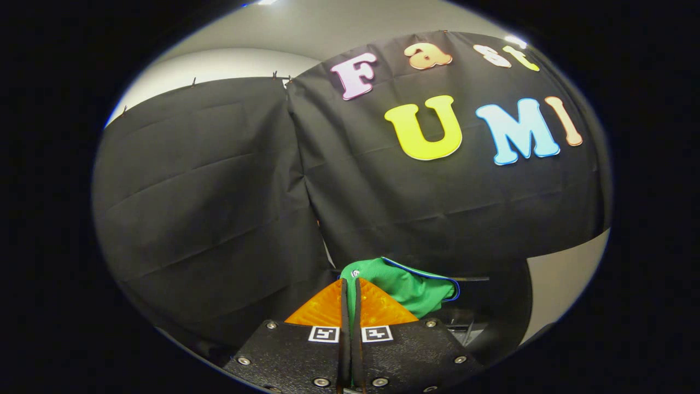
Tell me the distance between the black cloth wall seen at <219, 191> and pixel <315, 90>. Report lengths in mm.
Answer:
786 millimeters.
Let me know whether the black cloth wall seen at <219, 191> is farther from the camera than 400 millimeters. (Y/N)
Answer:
Y.
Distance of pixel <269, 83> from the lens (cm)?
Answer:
79.3 centimeters.
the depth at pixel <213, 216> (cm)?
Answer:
54.9 centimeters.
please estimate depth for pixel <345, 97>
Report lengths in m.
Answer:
0.761 meters.
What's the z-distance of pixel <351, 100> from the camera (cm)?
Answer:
75.7 centimeters.
